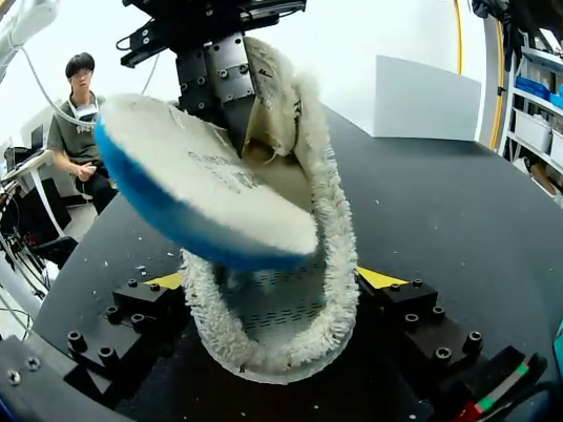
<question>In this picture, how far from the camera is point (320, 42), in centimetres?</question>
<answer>Close to 112.8 centimetres.</answer>
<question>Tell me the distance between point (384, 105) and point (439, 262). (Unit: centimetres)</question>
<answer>Estimated: 28.6 centimetres.</answer>
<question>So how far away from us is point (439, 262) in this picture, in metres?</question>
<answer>Point (439, 262) sits about 0.125 metres away.</answer>
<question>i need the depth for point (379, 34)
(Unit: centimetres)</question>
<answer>About 106.5 centimetres.</answer>
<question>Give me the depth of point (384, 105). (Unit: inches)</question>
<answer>It's roughly 12.1 inches from the lens.</answer>
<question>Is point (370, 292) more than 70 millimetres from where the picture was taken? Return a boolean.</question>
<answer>True</answer>
